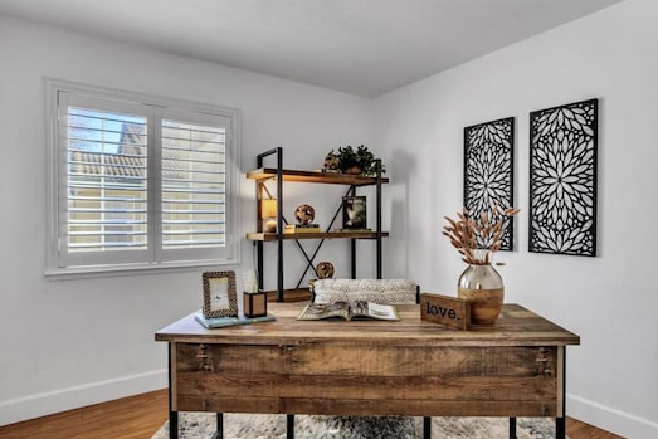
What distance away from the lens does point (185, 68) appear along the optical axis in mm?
3592

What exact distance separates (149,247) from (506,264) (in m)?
2.57

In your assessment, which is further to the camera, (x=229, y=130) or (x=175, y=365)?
(x=229, y=130)

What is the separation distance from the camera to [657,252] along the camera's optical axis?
2.48 meters

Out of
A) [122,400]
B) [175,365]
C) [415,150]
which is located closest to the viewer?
[175,365]

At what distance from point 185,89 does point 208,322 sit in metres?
2.27

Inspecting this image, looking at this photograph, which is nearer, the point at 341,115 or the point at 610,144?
the point at 610,144

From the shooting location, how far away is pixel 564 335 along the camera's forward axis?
5.58 feet

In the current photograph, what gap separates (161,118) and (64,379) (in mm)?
1876

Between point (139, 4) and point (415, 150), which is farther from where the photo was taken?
point (415, 150)

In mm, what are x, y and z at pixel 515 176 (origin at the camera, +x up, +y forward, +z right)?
(298, 3214, 1300)

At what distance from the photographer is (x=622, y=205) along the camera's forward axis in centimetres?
263

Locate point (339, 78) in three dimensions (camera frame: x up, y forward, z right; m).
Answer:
(1.21, 4.05, 0.09)

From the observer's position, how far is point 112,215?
129 inches

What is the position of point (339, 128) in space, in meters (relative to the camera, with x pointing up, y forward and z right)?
(0.85, 4.42, 0.10)

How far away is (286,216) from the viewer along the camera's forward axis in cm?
409

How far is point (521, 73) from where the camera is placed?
3.21m

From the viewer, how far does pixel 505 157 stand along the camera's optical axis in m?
3.27

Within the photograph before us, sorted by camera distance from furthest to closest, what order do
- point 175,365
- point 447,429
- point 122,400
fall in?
1. point 122,400
2. point 447,429
3. point 175,365

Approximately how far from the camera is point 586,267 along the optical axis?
2813 millimetres

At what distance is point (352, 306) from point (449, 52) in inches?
87.7

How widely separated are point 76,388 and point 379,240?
2.45 metres

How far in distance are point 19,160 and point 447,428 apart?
303cm
